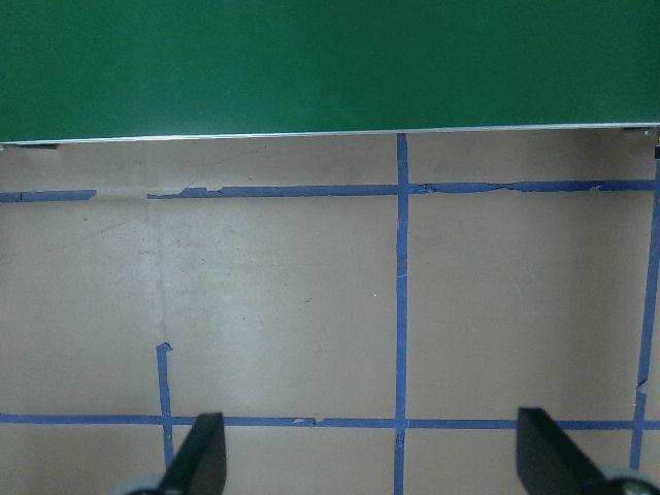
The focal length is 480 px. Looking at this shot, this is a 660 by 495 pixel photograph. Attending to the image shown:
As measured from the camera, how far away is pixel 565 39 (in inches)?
14.35

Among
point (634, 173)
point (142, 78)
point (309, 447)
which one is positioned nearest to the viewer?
point (142, 78)

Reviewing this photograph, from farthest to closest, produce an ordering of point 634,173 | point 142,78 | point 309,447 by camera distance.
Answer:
point 309,447 → point 634,173 → point 142,78

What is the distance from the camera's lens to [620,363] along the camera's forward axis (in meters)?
0.471

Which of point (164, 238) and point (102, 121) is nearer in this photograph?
point (102, 121)

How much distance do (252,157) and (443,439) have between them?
1.137 feet

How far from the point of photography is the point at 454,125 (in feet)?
1.227

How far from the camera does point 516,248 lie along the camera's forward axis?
0.459 meters

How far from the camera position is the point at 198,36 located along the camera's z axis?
0.375m

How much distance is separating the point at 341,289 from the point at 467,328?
0.131 m

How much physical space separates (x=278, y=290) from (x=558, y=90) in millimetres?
303

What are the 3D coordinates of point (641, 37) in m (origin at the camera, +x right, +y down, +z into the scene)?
(0.235, -0.160, 0.362)

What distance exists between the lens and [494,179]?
0.451m

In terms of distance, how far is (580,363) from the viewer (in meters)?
0.473

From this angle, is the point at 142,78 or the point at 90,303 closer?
the point at 142,78

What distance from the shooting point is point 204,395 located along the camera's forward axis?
500mm

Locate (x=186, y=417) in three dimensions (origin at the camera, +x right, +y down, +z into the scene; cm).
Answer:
(-15.7, 18.1, 50.5)

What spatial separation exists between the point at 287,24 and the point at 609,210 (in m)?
0.337

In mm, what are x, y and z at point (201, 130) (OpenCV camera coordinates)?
(-107, -94, 384)

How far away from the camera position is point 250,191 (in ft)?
1.525

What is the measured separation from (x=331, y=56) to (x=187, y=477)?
333 millimetres

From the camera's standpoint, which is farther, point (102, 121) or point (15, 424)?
point (15, 424)

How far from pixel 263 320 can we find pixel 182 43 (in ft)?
0.863
